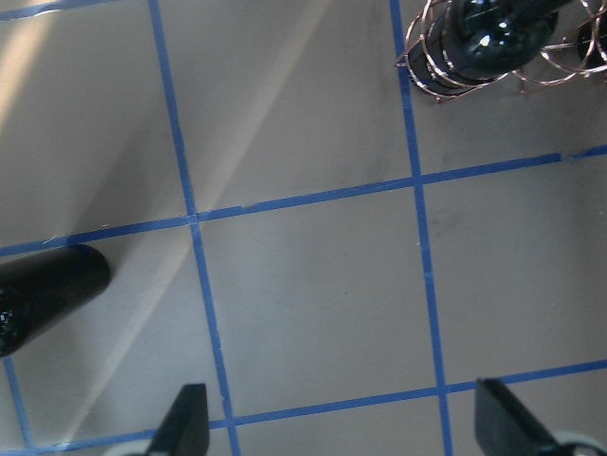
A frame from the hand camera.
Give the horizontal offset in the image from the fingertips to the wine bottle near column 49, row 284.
Just about 23.4 centimetres to the left.

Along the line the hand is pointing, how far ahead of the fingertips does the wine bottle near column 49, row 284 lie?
I'd say 21.9 centimetres.

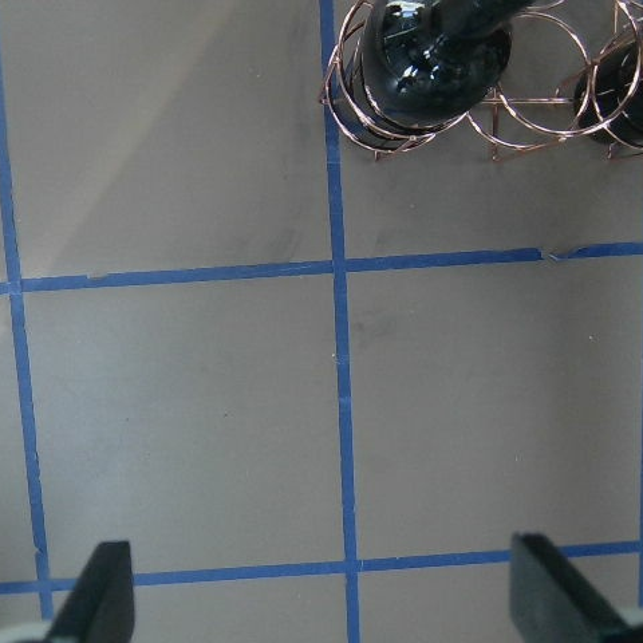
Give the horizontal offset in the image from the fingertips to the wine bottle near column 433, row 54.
Just about 6.1 centimetres to the right.

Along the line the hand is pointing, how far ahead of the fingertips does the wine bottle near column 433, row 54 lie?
I'd say 13.5 centimetres.

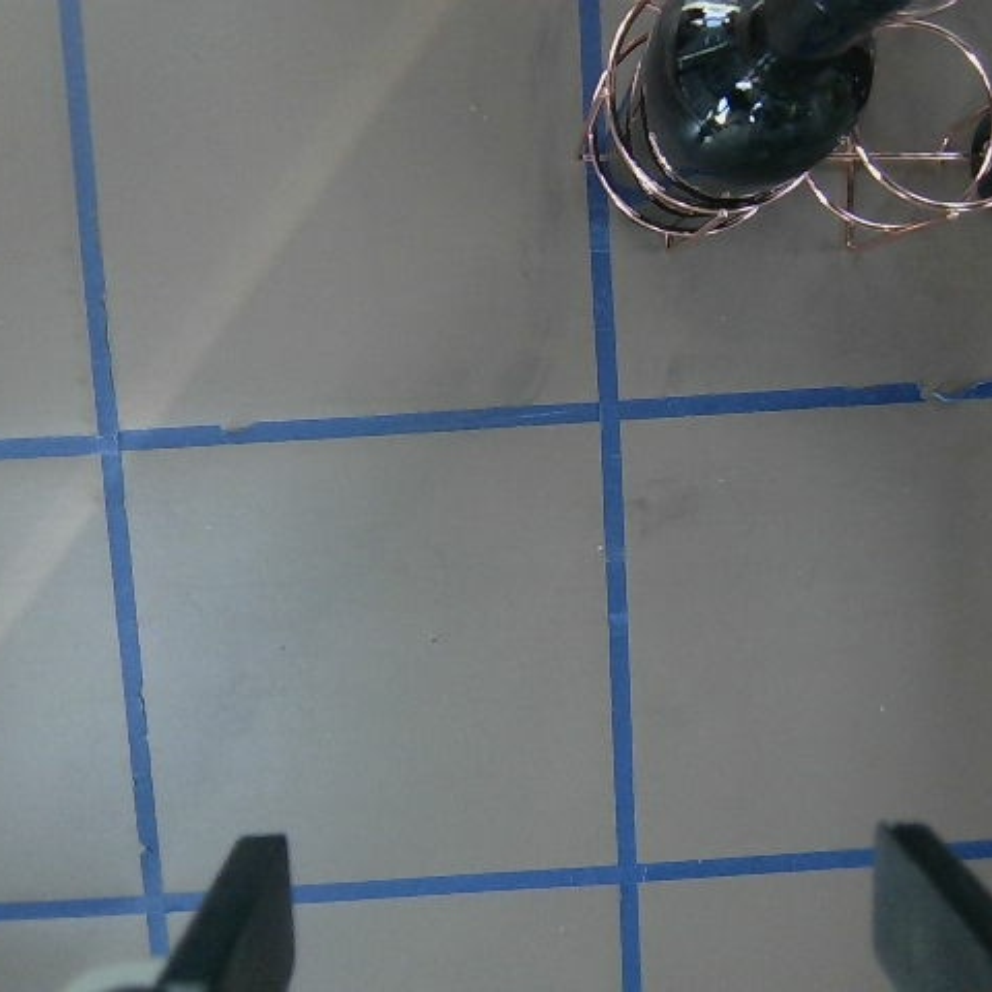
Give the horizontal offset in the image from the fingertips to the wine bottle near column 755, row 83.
Just about 6.1 centimetres to the right.

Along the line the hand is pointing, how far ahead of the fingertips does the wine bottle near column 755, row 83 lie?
I'd say 13.5 centimetres.

